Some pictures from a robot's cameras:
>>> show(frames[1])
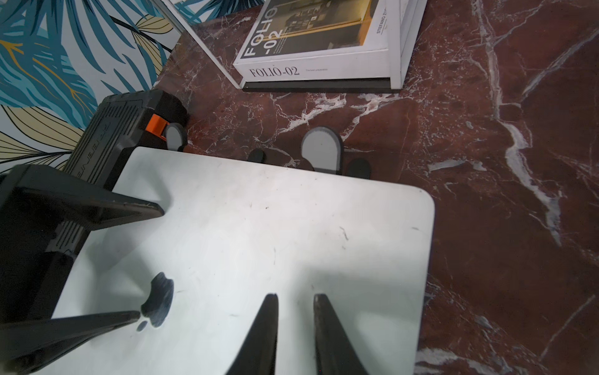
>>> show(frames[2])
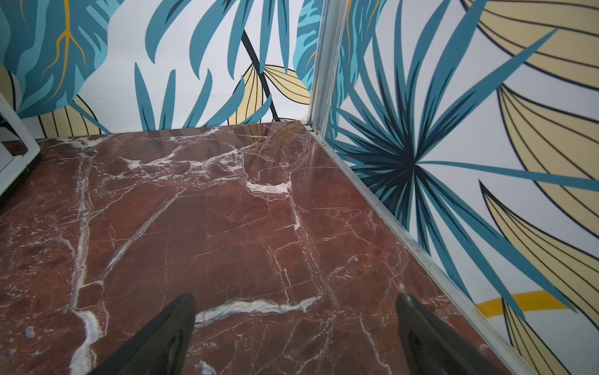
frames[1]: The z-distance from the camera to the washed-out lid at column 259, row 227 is 13.5 centimeters.
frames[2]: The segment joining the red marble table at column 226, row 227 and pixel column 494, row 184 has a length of 29.6 centimeters.
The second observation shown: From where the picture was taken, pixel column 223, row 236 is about 23.6 centimeters away.
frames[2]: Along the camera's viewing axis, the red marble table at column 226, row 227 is 24.6 centimeters out.
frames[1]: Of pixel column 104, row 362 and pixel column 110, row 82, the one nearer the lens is pixel column 104, row 362.
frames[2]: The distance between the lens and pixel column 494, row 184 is 22.3 centimeters.
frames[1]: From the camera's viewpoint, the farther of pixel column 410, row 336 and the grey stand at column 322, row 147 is the grey stand at column 322, row 147.
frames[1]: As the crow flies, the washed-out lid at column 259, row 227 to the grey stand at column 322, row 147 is 6.4 centimeters.
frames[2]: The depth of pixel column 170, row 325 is 7.8 centimeters.
